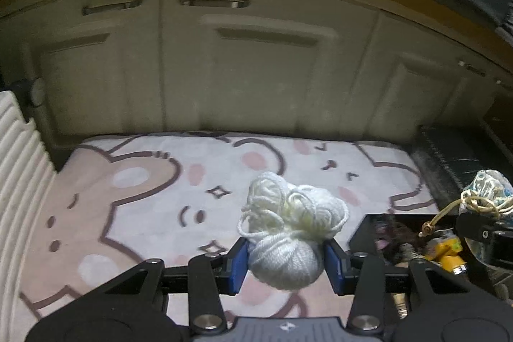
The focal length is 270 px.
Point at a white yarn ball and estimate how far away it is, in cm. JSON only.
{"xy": [292, 220], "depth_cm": 13.6}
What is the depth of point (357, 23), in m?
0.383
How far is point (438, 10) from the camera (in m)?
0.342
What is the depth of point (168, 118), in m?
0.462
